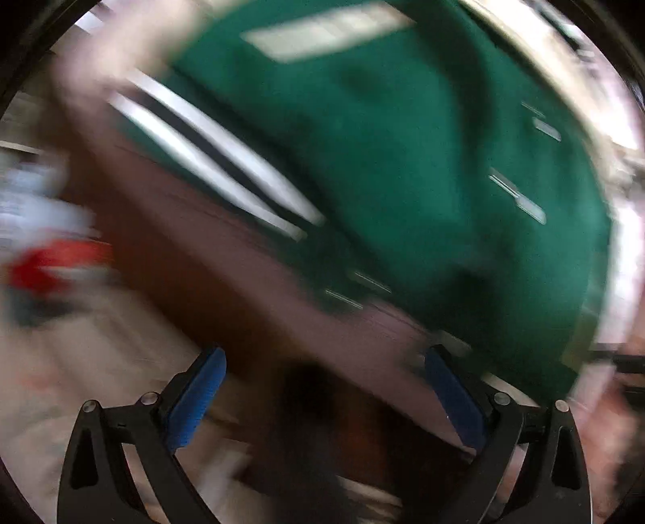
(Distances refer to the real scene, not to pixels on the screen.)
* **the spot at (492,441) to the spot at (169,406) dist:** 99 mm.
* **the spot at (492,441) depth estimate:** 45 mm.
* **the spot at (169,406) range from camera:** 61 mm.
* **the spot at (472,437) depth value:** 58 mm.
